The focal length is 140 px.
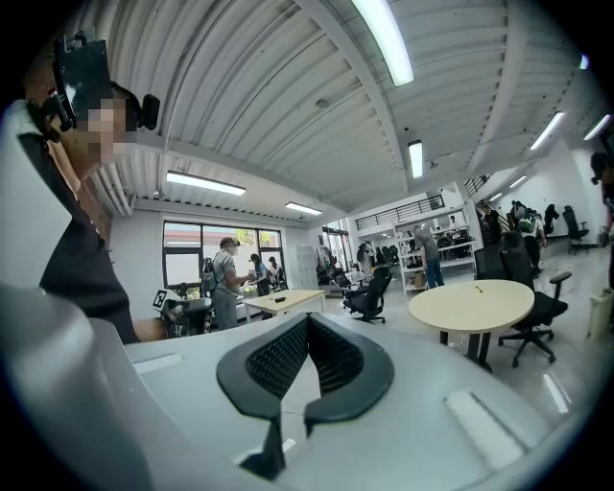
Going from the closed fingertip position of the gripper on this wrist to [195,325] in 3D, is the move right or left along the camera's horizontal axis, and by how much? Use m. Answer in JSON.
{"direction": "left", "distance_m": 0.289}

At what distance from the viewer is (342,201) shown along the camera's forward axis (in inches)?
163.79

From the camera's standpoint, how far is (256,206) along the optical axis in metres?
3.682

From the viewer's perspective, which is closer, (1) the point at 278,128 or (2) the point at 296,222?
(1) the point at 278,128

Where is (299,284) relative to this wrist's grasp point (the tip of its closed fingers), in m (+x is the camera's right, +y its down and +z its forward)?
(-0.293, 1.301, 4.425)

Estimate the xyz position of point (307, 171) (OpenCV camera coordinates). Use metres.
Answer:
(-0.031, -1.318, 2.518)

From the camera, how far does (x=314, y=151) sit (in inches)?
78.99

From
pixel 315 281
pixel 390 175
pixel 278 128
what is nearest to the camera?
pixel 278 128

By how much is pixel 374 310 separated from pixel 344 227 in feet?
15.524

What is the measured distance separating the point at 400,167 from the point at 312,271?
4051 mm

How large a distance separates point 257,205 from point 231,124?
2422 mm

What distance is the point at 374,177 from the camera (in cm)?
297.0

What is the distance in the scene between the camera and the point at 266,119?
1.340 m

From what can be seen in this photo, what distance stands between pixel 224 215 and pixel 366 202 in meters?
4.194

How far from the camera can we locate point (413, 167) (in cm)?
200.2

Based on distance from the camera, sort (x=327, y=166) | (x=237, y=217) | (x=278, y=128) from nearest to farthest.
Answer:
1. (x=278, y=128)
2. (x=327, y=166)
3. (x=237, y=217)

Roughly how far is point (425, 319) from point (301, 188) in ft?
9.621

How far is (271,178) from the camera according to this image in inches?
92.06

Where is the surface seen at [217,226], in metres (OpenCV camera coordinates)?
(-2.476, -0.417, 3.509)

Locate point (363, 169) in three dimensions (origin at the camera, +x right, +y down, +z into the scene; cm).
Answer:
(107.8, -146.1, 261.6)

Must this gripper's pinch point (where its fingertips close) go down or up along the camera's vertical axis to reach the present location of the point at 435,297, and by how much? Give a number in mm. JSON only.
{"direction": "down", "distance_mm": 432}

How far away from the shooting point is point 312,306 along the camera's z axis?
3.943 m

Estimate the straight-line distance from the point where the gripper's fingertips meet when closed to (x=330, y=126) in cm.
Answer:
214.9

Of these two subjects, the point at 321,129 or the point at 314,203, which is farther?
the point at 314,203

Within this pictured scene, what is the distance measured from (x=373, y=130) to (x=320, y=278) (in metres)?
5.003

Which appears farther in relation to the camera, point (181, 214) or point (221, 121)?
point (181, 214)

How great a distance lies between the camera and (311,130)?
1617mm
